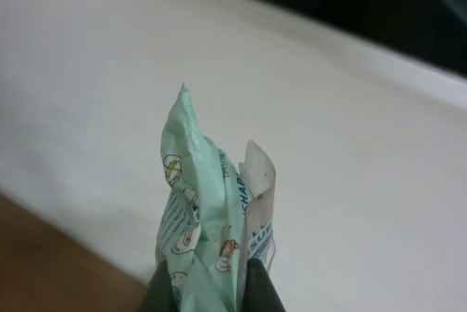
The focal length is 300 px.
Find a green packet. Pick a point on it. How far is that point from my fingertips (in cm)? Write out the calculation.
Where the fingertips would meet: at (203, 279), depth: about 9.5 cm
Green packet: at (213, 234), depth: about 8.5 cm
Forward = object depth - fingertip depth = 8.5 - 9.5 = -1.0 cm
Right of the fingertips: about 0.3 cm
Down from the fingertips: about -1.6 cm
Total distance = sqrt(forward^2 + right^2 + down^2) = sqrt((-1.0)^2 + 0.3^2 + (-1.6)^2) = 1.9 cm
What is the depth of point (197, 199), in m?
0.091
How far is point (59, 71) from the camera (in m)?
0.410
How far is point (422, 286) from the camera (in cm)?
30.8
